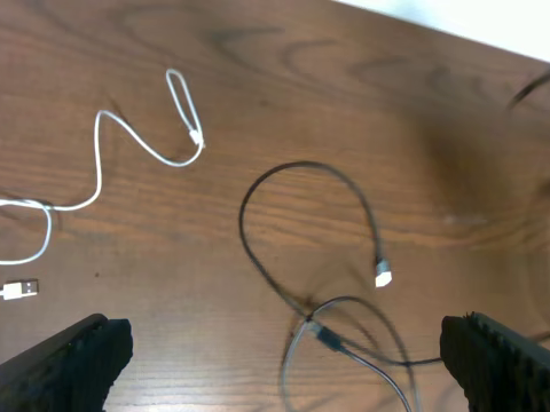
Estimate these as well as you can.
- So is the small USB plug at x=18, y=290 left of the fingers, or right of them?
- Left
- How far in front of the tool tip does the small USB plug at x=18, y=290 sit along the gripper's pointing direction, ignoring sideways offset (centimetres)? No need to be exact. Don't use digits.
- Twenty-one centimetres
